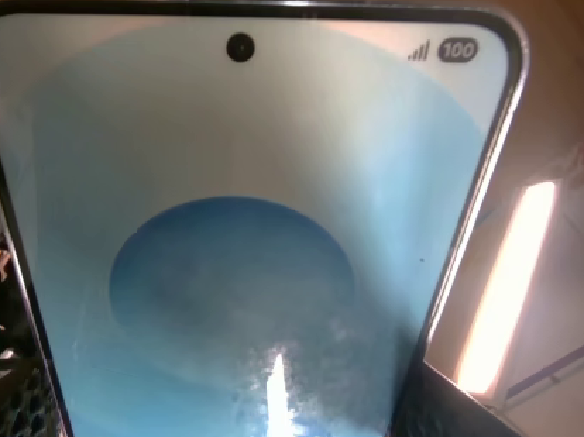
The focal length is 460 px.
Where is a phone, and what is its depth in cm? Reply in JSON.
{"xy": [241, 143], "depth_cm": 6.8}
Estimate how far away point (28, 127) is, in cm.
6.8
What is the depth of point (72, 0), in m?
0.061
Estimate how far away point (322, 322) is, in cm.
8.3
